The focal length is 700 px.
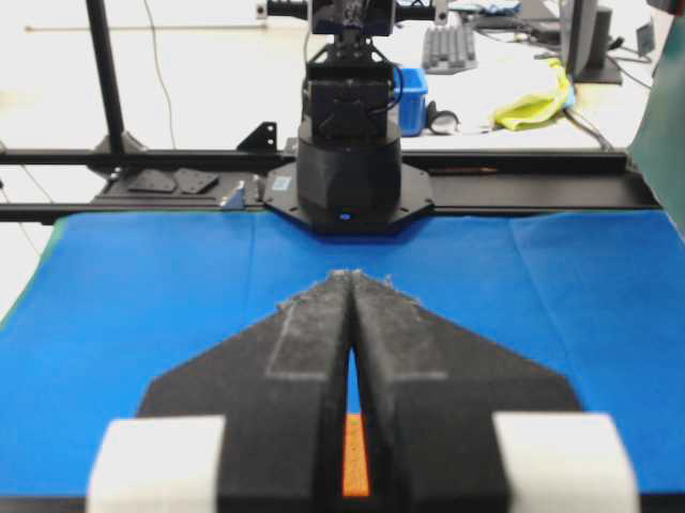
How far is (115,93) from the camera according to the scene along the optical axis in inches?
34.59

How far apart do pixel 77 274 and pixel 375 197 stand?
31.6 cm

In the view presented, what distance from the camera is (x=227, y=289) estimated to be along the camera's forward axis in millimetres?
666

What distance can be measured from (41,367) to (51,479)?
0.409ft

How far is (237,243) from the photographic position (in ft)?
2.436

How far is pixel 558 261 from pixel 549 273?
2.9 cm

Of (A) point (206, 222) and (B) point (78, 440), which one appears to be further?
(A) point (206, 222)

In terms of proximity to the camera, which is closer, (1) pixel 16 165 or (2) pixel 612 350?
(2) pixel 612 350

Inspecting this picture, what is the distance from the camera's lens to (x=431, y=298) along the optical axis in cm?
66.2

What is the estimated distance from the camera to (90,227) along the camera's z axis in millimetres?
764

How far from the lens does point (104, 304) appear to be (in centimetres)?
64.2

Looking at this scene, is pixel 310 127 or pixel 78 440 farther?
pixel 310 127

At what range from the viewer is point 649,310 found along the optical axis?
0.654 m

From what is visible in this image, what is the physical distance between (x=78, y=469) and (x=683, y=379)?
1.560 ft

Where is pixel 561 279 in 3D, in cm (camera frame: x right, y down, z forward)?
(22.4, 1.3, 69.7)

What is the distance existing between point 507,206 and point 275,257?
0.292 m

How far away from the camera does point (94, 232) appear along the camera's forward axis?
0.755 meters

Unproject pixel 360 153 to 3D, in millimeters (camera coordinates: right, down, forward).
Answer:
(23, -117, 721)

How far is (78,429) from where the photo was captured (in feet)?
1.668

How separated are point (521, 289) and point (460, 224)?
0.446ft

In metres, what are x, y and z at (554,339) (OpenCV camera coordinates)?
(0.191, 0.064, 0.613)
